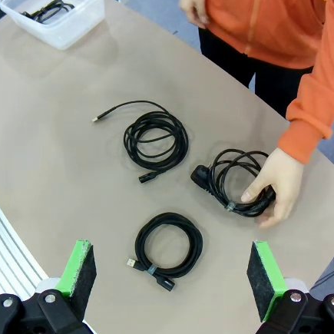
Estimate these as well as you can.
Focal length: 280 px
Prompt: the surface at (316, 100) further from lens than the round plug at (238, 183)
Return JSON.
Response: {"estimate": false}

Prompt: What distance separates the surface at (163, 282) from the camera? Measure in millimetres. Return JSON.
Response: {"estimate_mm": 471}

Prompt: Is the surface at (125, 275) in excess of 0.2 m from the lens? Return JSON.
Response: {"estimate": true}

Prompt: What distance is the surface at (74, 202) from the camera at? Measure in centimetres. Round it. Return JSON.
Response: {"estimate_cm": 54}

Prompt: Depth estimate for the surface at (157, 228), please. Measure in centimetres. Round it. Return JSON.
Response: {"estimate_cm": 52}

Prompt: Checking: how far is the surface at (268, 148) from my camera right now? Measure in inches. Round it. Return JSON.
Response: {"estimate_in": 22}

